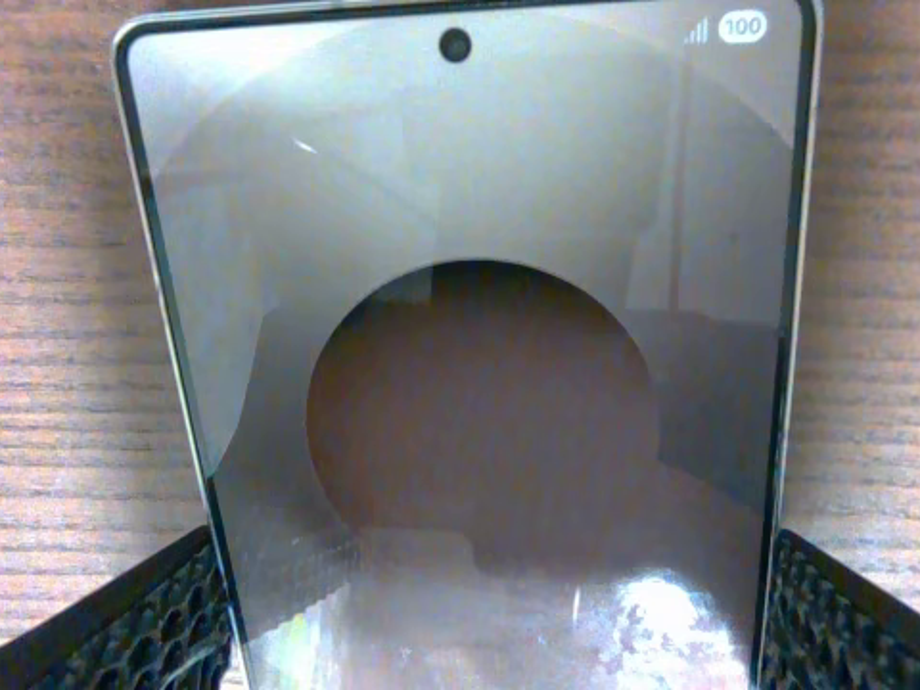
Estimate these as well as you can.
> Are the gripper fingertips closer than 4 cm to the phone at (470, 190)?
no
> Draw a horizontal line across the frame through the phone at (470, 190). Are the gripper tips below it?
yes
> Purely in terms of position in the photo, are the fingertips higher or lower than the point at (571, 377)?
lower
